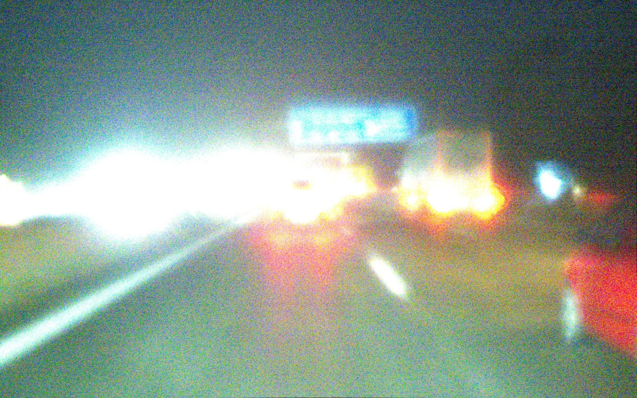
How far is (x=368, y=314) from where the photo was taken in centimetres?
1298

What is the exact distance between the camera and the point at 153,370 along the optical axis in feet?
30.4

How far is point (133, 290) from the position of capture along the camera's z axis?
16.0 meters

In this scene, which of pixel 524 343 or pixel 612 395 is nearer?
pixel 612 395

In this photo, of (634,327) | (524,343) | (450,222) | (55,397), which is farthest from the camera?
(450,222)

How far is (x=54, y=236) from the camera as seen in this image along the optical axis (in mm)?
16589

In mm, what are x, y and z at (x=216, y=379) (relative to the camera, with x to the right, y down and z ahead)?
(-759, 1396, 8640)

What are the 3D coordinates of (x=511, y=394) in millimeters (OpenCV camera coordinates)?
(1427, 1449, 8325)

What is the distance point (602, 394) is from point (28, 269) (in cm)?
857

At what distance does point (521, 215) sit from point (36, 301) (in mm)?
39277

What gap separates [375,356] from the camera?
9.80m

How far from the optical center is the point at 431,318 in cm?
1281

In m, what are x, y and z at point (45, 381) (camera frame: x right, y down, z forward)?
(-2.02, 1.39, 8.49)

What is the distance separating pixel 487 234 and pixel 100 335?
4116cm

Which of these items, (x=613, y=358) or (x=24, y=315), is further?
(x=24, y=315)

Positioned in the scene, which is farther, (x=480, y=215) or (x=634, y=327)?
(x=480, y=215)

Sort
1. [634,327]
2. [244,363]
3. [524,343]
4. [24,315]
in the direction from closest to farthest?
[634,327]
[244,363]
[524,343]
[24,315]

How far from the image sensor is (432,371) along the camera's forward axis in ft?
29.9

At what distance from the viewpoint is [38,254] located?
50.3 ft

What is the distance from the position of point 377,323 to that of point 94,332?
9.92 ft

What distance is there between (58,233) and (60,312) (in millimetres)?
3727

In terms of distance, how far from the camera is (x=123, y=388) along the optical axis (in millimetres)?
8280

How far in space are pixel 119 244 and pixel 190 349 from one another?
37.4 feet
